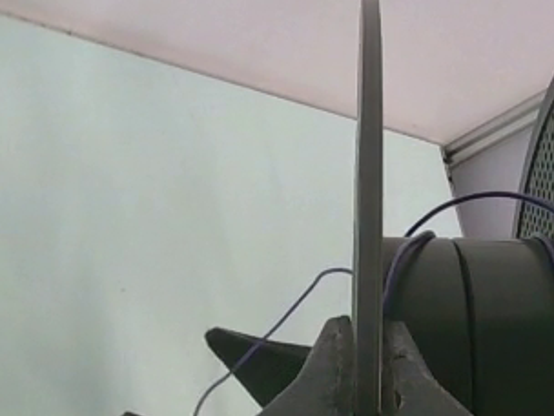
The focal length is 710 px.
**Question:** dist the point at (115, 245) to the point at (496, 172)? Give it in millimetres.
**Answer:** 612 mm

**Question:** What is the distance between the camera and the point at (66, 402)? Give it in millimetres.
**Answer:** 530 mm

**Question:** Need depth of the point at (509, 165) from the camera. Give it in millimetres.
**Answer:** 999 mm

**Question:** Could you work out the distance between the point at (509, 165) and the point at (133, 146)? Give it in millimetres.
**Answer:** 570 mm

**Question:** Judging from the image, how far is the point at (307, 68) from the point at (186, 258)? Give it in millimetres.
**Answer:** 270 mm

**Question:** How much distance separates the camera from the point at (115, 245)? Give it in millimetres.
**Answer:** 611 mm

